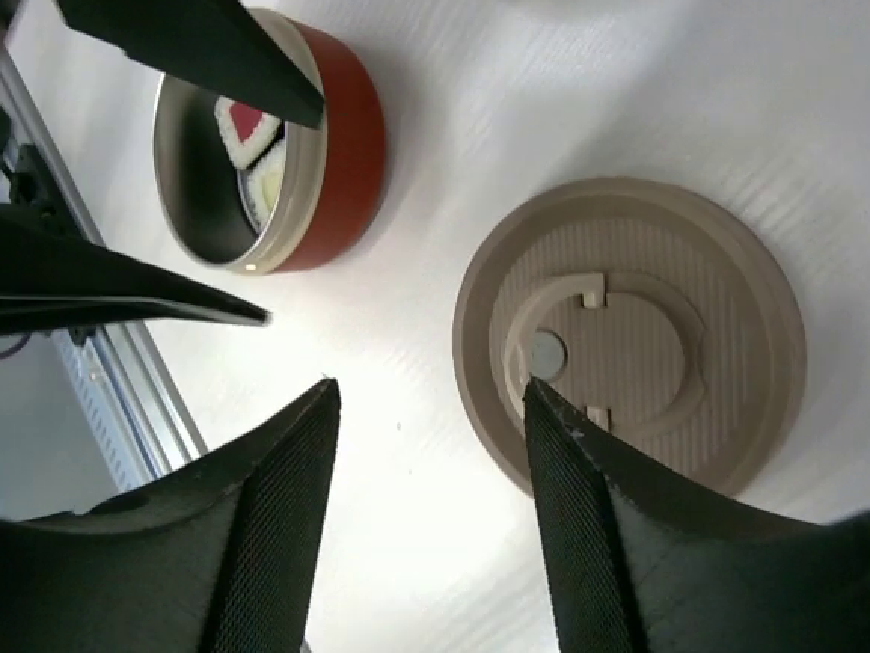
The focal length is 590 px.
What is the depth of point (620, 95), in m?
0.195
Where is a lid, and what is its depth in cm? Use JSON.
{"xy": [634, 335], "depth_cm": 18.2}
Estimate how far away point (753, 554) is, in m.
0.043
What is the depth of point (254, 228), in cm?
31.2
